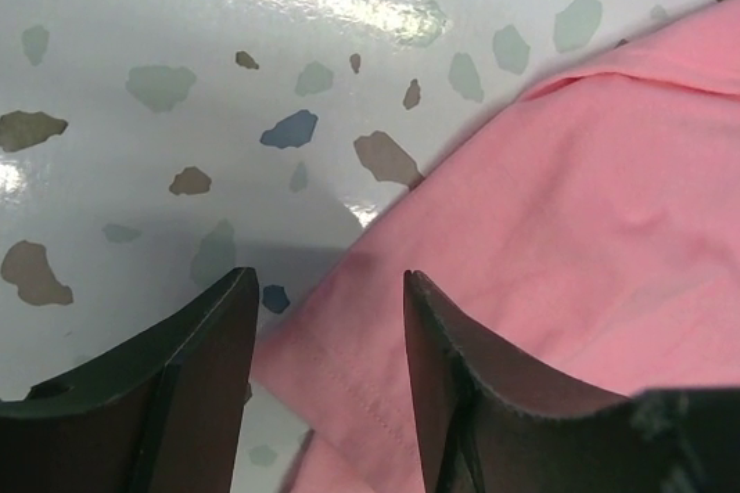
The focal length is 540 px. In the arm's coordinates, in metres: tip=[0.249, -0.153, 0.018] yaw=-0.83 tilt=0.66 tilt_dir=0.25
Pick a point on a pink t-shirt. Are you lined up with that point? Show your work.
Pink t-shirt: pixel (627, 202)
Spot straight below the gripper: (315, 264)
Error right in the picture ≈ 0.111 m
Error up in the picture ≈ 0.010 m
Picture right, in the arm's axes = (cos(yaw), sin(yaw)) = (cos(-0.83), sin(-0.83)) = (0.675, -0.738)
Picture up, in the arm's axes = (-sin(yaw), cos(yaw)) = (0.738, 0.675)
Move = error right · picture right + error up · picture up = 0.111 · (0.675, -0.738) + 0.010 · (0.738, 0.675) = (0.082, -0.075) m
New position = tip + move = (0.249, -0.153) + (0.082, -0.075) = (0.331, -0.228) m
Distance to move = √(0.082² + (-0.075)²) = 0.111 m
Lined up (within 0.02 m)? 0.111 ≥ 0.02, so no
